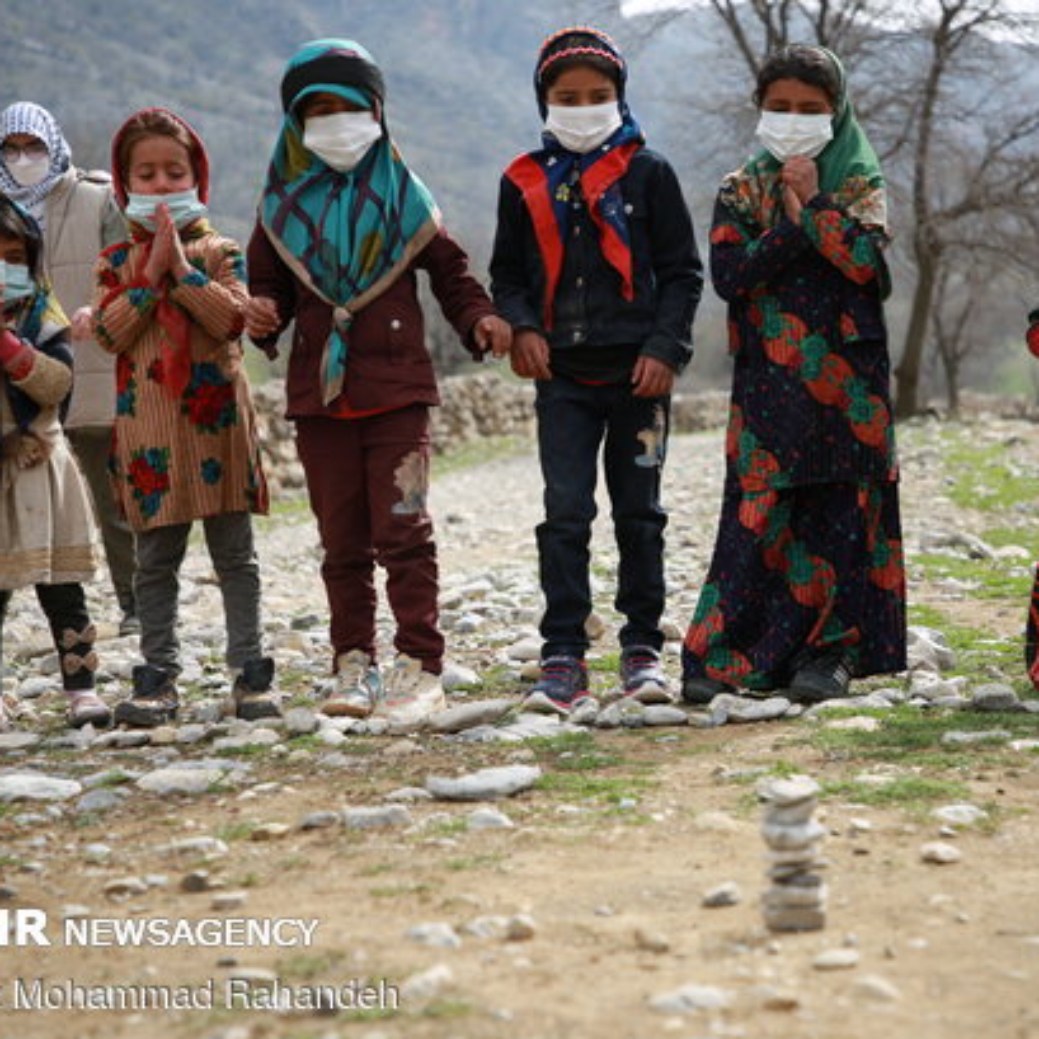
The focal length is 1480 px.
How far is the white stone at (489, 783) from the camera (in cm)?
388.5
